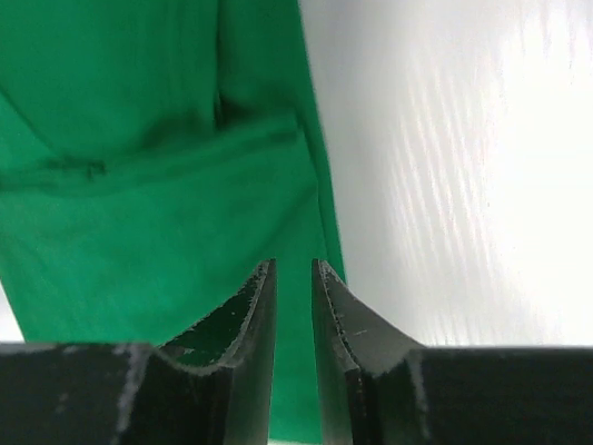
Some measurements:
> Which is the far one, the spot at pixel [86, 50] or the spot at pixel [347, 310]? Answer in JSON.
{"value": "spot at pixel [86, 50]"}
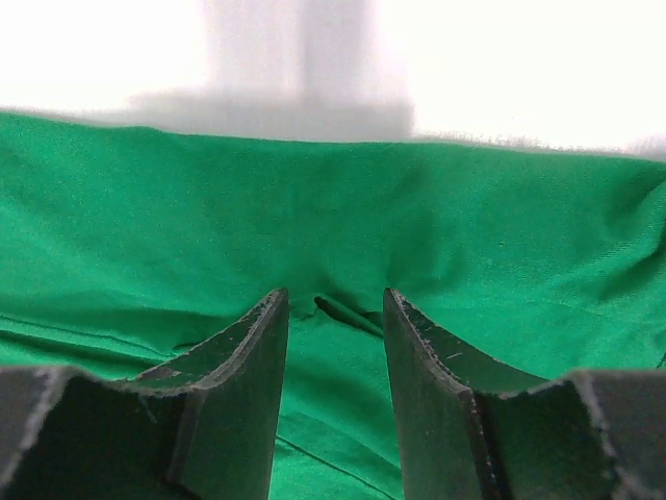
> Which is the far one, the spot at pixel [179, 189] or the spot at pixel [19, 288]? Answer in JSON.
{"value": "spot at pixel [19, 288]"}
